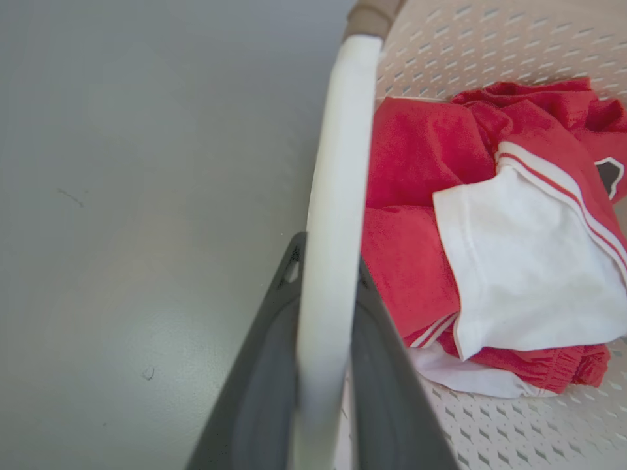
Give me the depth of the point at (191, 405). Looks like 22.6 cm.
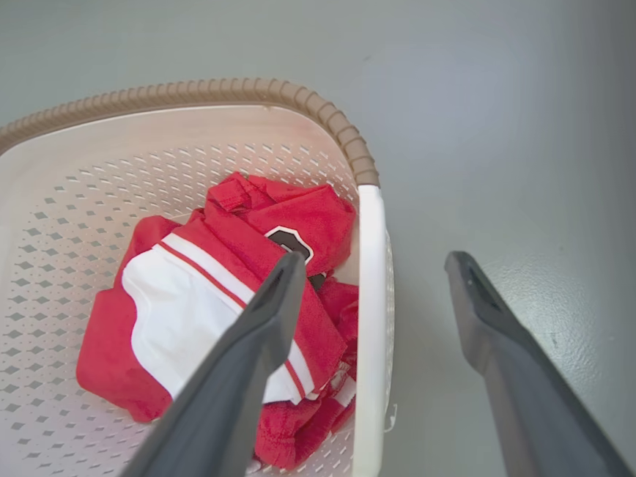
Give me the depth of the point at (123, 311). Looks like 27.7 cm.
